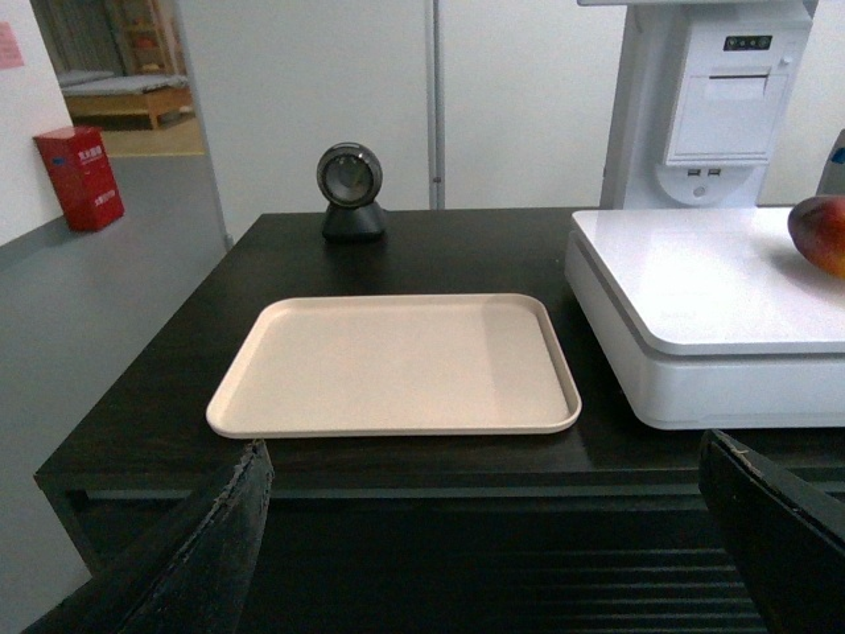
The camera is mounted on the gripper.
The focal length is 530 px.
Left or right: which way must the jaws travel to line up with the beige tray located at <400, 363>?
My answer: left.

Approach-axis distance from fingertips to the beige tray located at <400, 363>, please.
The beige tray located at <400, 363>: 34.1 cm.

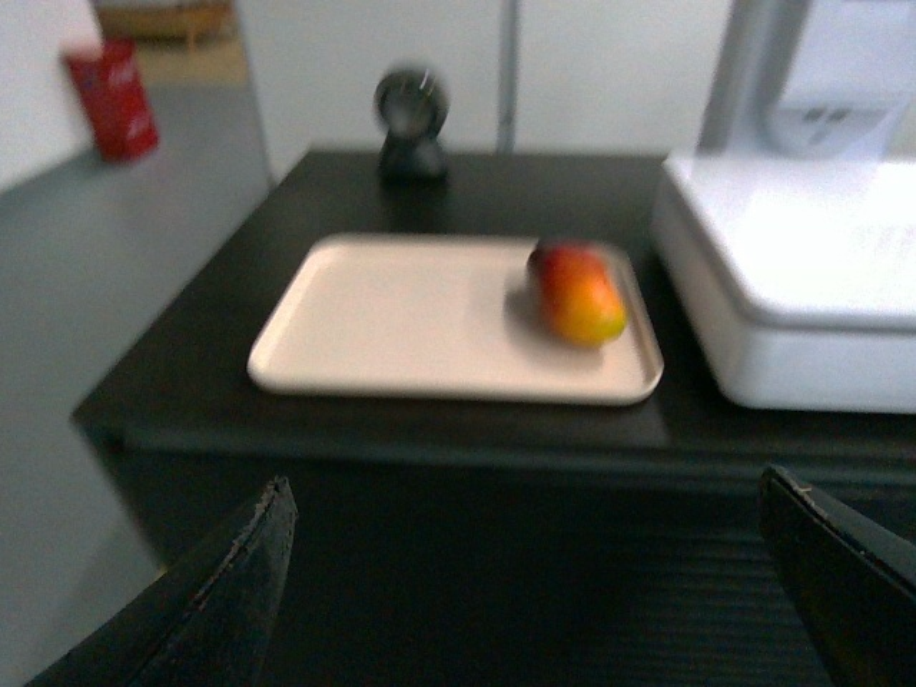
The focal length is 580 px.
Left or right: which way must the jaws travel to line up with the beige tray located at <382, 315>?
My answer: left.

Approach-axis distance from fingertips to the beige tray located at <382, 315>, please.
The beige tray located at <382, 315>: 37.3 cm.

